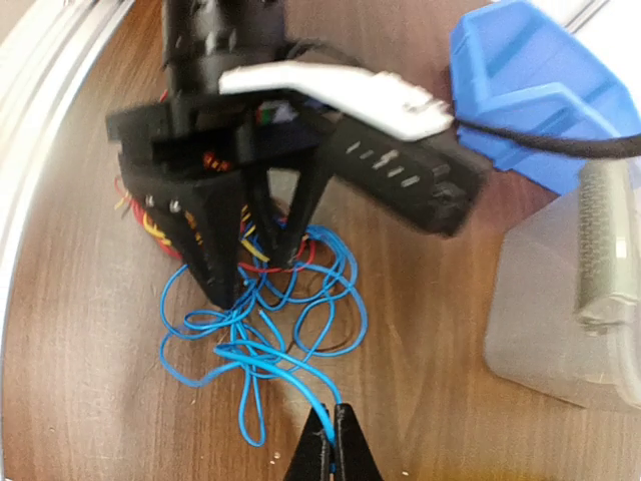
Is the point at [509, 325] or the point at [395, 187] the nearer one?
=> the point at [395, 187]
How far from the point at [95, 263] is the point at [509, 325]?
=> 279 millimeters
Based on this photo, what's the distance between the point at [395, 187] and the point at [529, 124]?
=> 219 millimeters
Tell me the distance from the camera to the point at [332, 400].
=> 195 millimeters
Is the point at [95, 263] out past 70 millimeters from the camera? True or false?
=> true
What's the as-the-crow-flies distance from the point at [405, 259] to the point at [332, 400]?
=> 110 millimeters
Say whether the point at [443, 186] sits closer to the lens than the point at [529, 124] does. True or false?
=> true
